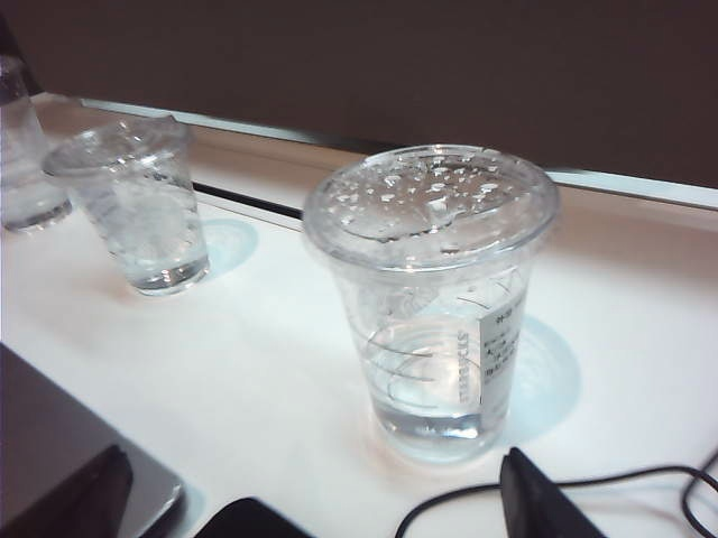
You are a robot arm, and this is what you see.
More than 0.3 metres between the camera and point (339, 149)? Yes or no? yes
How far off is point (111, 429) from whoever took this picture? No need to be exact. Answer in a sentence. Judging by eye, point (111, 429) is 0.25 metres from the camera.
is point (14, 79) behind point (295, 330) depth-wise
Yes or no? yes
